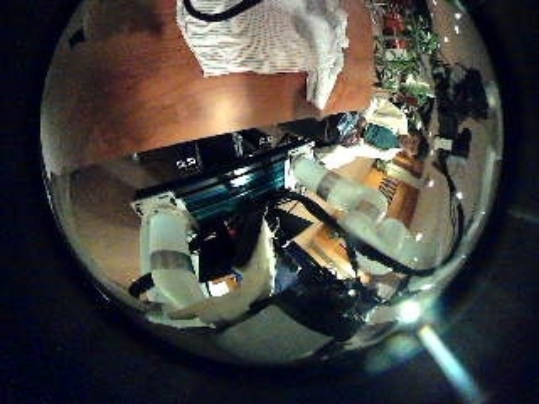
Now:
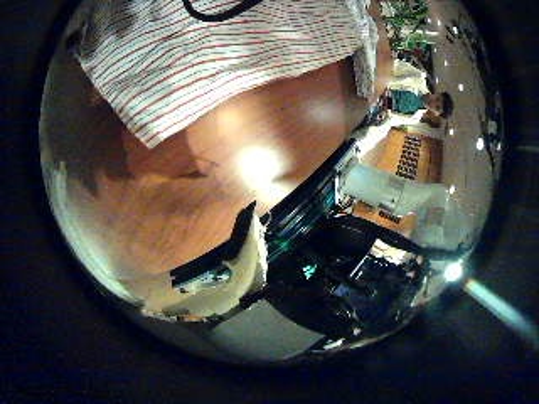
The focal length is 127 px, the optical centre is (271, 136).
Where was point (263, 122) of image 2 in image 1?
[242, 86]
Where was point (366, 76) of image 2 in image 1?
[313, 88]
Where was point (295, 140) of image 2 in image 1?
[254, 100]
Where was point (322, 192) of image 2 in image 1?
[273, 166]
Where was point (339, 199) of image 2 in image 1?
[288, 183]
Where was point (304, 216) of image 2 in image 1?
[255, 178]
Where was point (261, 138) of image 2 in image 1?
[239, 92]
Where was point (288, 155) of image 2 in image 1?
[248, 106]
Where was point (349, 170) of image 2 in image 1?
[299, 159]
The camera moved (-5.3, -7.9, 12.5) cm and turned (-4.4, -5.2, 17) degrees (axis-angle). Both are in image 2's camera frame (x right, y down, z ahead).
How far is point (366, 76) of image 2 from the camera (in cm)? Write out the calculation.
Same point in image 1: (313, 88)
Lens distortion: too large to triangulate
Depth by eye ~ 15.0 cm
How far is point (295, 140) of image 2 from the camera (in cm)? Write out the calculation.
Same point in image 1: (254, 100)
Lens distortion: small
Without the rotation = (254, 100) rotated by (4.4, 5.2, -17) degrees = (254, 95)
Parallax in y = 95 - 140 = -45 px
Pixels from centre = 95 - 136 = -41 px
Depth = (focal length * move down - pixels from centre * move ahead) / parallax = (127 * (-7.9) - (-41) * 12.5) / (-45) = (-1003.3 - (-512.5)) / (-45) = -490.8 / (-45) = 10.9 cm
